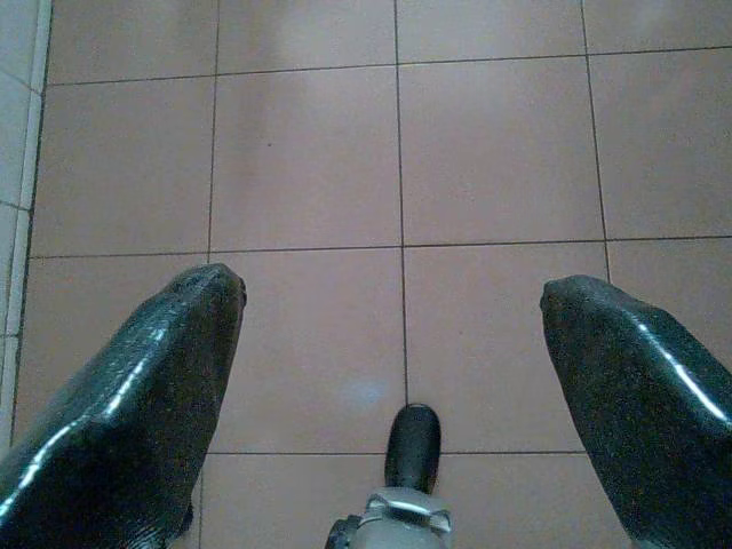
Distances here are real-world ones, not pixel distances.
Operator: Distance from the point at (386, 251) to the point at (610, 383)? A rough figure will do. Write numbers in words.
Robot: Sixty-four centimetres.
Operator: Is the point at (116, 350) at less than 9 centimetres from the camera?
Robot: Yes.
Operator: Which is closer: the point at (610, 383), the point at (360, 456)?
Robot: The point at (610, 383).
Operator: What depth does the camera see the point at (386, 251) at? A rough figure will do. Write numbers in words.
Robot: Seventy-two centimetres.
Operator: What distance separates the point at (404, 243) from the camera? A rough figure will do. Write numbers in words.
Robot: Seventy-two centimetres.
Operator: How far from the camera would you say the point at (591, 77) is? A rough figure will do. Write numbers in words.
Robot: Seventy-four centimetres.
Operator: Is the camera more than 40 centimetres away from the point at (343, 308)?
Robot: Yes.
